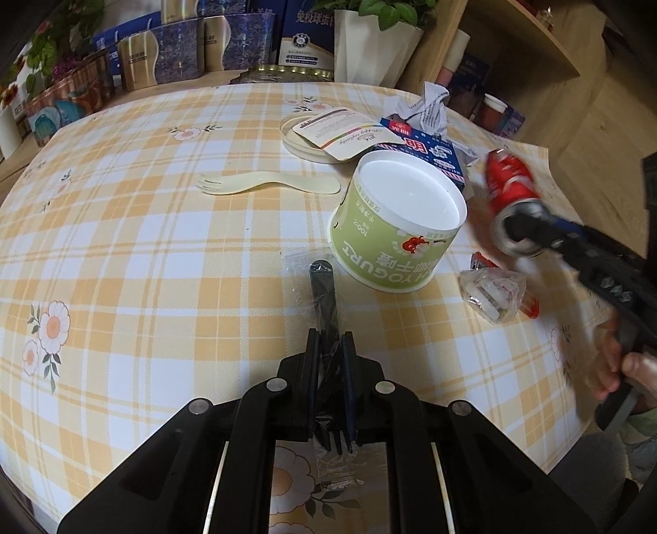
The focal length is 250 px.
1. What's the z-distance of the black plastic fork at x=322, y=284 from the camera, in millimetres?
149 mm
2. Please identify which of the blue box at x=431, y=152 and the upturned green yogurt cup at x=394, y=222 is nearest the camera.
the upturned green yogurt cup
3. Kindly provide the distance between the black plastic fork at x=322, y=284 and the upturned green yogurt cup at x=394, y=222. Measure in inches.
2.2 in
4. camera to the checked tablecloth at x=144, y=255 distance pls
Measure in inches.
5.3 in
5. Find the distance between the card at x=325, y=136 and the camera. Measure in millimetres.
207 mm
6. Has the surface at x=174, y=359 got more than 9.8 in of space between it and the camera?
no
